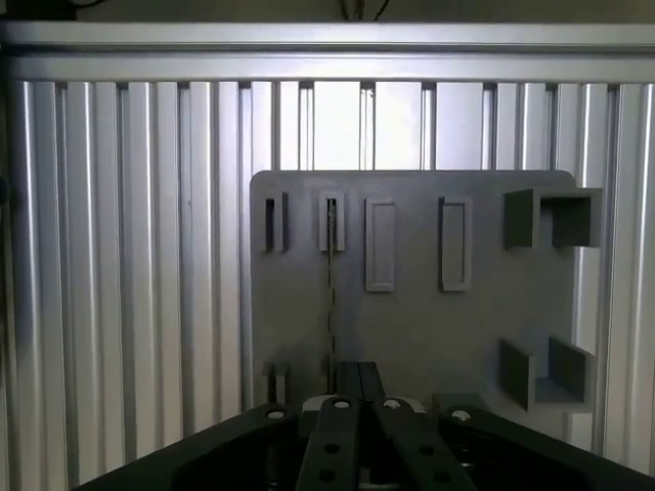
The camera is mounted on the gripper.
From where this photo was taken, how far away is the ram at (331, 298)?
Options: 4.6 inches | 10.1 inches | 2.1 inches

10.1 inches

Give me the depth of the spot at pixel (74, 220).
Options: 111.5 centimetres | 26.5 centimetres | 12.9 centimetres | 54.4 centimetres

26.5 centimetres

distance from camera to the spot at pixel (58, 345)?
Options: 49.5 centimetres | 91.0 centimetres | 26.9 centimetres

26.9 centimetres

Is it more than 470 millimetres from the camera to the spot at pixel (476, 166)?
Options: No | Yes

No

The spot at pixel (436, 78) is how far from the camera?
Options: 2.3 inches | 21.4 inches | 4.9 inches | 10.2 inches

10.2 inches

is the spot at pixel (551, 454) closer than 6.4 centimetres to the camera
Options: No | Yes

No

